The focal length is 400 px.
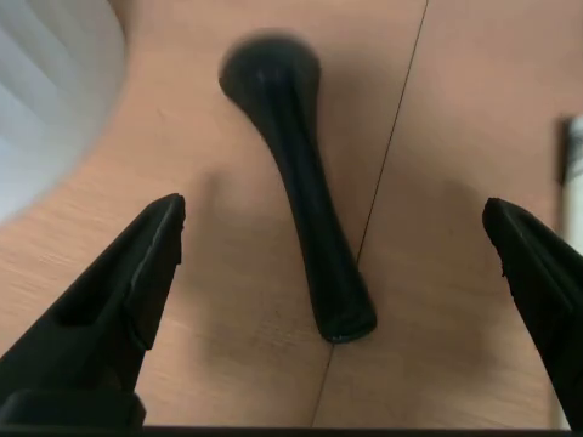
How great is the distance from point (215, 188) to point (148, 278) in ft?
0.298

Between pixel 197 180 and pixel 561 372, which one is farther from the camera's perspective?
pixel 197 180

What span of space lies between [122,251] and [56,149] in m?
0.113

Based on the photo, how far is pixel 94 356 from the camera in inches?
2.78

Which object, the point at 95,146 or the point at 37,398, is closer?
the point at 37,398

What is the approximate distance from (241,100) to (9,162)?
98mm

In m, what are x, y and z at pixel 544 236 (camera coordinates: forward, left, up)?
(0.097, -0.064, -0.004)

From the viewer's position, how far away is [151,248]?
98 millimetres

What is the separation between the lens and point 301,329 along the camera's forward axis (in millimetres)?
161

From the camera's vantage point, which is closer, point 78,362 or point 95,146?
point 78,362

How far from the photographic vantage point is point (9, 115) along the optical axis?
0.155 meters

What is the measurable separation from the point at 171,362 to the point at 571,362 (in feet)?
0.458

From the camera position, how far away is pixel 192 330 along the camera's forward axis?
0.166m

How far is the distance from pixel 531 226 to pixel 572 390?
41 millimetres

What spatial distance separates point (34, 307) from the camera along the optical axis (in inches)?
6.96

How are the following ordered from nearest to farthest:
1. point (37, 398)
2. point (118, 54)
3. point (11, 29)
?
point (37, 398)
point (11, 29)
point (118, 54)

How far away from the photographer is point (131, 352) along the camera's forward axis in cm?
8.6

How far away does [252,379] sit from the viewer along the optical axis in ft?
0.521

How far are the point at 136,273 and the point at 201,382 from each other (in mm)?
90

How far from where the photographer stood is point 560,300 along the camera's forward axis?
8.2cm

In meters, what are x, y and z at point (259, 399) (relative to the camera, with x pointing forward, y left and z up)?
(0.157, 0.013, -0.072)

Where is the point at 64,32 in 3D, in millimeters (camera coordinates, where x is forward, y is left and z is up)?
(163, 91, 75)

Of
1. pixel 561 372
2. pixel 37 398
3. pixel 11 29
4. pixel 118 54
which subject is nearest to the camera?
pixel 37 398
